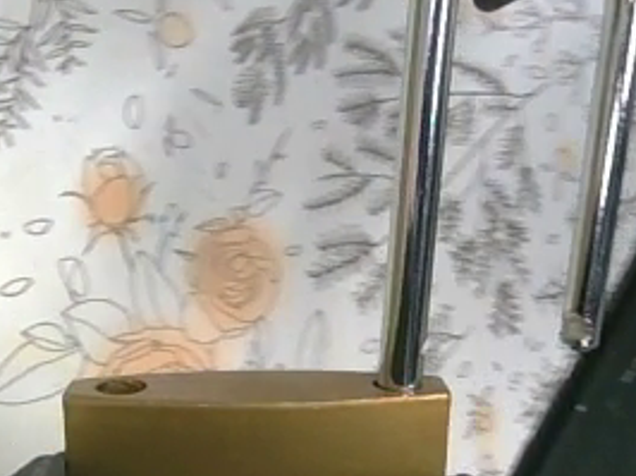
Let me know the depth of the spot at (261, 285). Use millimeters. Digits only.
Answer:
253
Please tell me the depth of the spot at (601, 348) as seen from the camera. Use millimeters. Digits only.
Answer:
331
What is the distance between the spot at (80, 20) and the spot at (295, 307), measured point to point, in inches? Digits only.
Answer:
3.6
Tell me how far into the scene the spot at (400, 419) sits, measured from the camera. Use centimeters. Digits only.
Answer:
13.4
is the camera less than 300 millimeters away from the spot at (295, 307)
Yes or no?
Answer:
yes
